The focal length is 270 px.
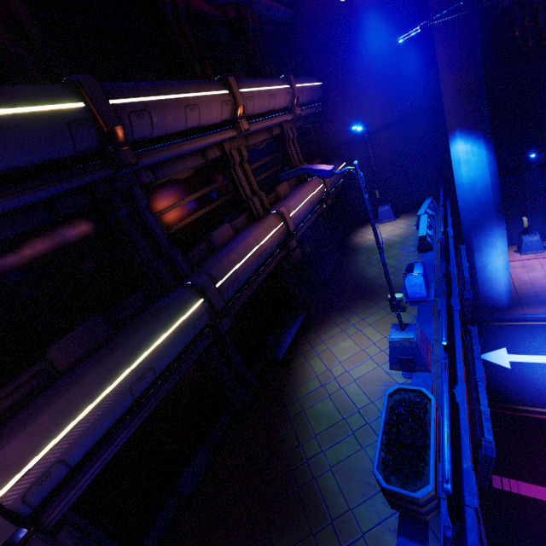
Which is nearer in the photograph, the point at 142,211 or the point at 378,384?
the point at 142,211

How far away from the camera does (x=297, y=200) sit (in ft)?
39.2

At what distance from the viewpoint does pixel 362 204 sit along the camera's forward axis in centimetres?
1891

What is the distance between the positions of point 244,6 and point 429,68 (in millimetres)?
10362

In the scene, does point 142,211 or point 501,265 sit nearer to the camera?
point 142,211

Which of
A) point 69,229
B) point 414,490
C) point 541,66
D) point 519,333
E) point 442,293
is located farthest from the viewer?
point 541,66

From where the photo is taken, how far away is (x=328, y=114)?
16891mm

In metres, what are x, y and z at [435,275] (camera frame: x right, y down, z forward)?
(6.50, 0.09, 10.92)

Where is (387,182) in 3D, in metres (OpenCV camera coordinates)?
(7.34, -5.76, 17.47)

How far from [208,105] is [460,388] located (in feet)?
32.9

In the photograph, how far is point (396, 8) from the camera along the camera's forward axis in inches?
557

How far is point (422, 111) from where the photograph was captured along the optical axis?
52.9ft

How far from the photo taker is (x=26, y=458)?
4.04 meters

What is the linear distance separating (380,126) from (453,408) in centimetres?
1549

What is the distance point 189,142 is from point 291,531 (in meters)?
9.64

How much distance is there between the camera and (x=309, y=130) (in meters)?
16.8

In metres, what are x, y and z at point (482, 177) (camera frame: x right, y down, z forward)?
(9.05, -4.11, 11.80)

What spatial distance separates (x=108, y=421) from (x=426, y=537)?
6.00 m

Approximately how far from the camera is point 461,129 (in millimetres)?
12344

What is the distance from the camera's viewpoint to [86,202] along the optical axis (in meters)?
5.95

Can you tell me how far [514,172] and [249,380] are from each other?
61.4 ft

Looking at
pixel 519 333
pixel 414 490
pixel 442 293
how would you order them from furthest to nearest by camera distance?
1. pixel 519 333
2. pixel 442 293
3. pixel 414 490

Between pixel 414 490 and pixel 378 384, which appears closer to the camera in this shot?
pixel 414 490
